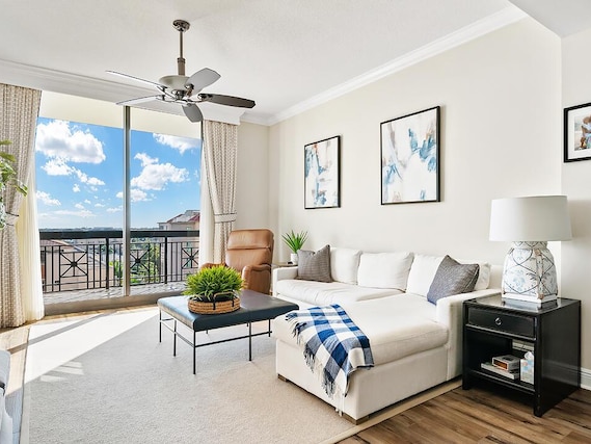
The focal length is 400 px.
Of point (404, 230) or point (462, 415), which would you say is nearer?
point (462, 415)

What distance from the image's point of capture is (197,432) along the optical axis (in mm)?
2159

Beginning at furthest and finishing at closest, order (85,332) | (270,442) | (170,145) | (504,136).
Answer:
(170,145), (85,332), (504,136), (270,442)

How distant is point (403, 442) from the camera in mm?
2052

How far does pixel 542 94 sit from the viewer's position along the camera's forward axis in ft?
10.3

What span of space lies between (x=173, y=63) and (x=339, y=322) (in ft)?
11.1

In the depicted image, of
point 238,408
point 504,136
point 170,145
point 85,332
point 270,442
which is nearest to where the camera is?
point 270,442

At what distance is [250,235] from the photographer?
18.2 ft

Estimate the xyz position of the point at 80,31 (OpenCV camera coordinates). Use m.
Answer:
(-1.97, -1.74, 3.62)

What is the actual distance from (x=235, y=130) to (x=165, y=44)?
2.40 m

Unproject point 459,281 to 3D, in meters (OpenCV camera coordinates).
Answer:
(1.25, 0.45, 3.03)

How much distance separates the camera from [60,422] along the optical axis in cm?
227

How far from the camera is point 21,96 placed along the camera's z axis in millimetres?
4551

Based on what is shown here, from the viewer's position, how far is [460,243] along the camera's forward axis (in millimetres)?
3703

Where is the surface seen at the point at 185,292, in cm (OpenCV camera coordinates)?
(-88, 56, 315)

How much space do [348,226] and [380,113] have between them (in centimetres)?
143

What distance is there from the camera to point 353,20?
11.2ft

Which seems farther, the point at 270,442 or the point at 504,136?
the point at 504,136

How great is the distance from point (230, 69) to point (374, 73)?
1.66 meters

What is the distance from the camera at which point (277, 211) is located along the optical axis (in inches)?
256

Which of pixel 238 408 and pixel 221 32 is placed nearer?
pixel 238 408

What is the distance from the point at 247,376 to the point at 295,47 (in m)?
3.07

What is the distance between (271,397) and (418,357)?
0.98 m
